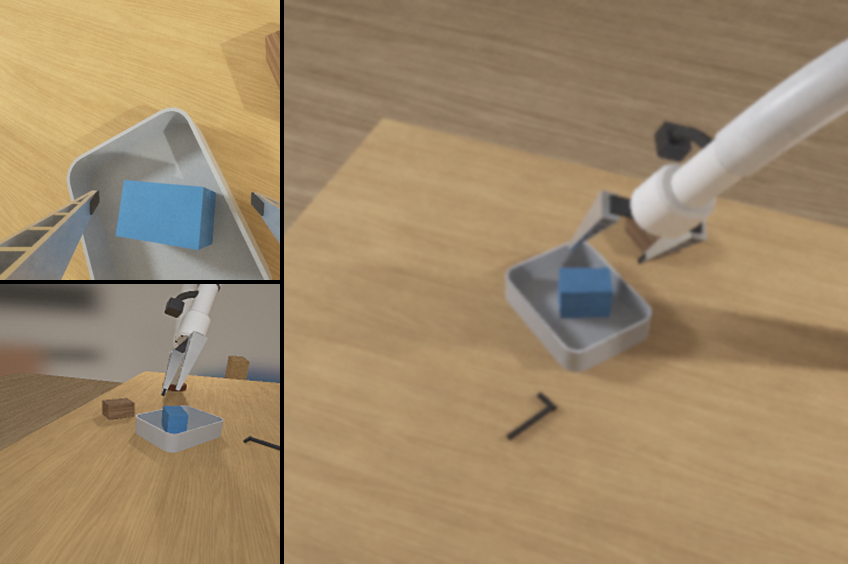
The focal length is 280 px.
Say the depth of point <75, 271>.
Around 26.2 cm.
Give me the direct distance from the block seen at <167, 214> to the tray seen at <156, 264>.
That's roughly 6.5 cm.
Does the block seen at <167, 214> appear deeper in the image than the tray seen at <156, 264>?
no
